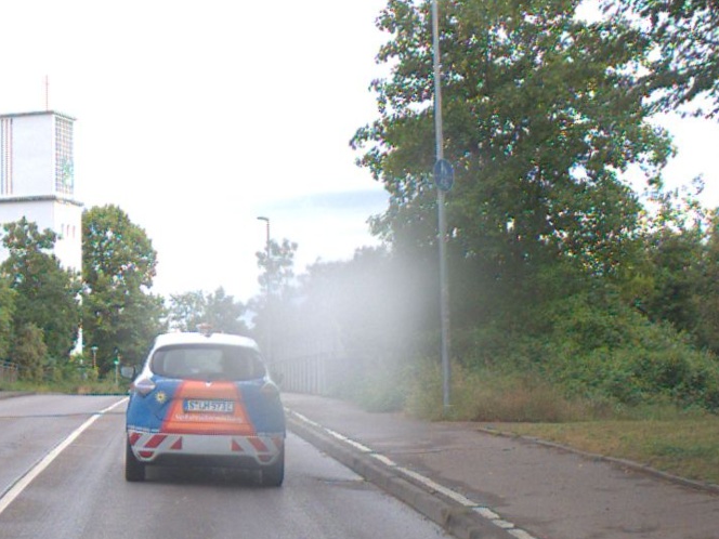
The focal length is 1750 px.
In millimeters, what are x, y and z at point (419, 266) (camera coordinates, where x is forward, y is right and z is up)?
(40636, 1373, 42)

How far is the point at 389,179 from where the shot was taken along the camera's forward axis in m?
41.2

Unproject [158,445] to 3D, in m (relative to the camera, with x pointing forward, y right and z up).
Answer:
(17.44, -2.01, -1.69)

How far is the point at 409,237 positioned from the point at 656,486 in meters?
25.7

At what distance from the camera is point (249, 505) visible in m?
15.8

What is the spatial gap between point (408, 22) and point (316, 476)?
24.0m

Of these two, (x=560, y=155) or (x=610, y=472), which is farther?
(x=560, y=155)

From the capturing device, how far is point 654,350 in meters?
37.0

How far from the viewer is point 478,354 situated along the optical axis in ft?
128

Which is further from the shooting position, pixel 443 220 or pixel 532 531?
pixel 443 220

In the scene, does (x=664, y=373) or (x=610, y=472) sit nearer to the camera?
(x=610, y=472)

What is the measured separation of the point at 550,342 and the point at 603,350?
3.05m

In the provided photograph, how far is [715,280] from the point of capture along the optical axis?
153 ft

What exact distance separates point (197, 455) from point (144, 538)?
4.47m

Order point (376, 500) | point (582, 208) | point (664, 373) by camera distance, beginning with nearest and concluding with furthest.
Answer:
1. point (376, 500)
2. point (664, 373)
3. point (582, 208)

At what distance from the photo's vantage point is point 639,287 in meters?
45.0

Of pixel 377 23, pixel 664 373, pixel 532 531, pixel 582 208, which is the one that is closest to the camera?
pixel 532 531

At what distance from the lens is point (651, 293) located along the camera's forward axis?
48377mm

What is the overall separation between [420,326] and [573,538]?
29.9 metres

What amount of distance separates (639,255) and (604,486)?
26.4 m

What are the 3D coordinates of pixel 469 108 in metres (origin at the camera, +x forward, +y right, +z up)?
(41.03, 2.51, 3.53)

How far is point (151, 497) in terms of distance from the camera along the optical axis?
16.9 meters

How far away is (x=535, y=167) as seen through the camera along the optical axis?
40.4 meters
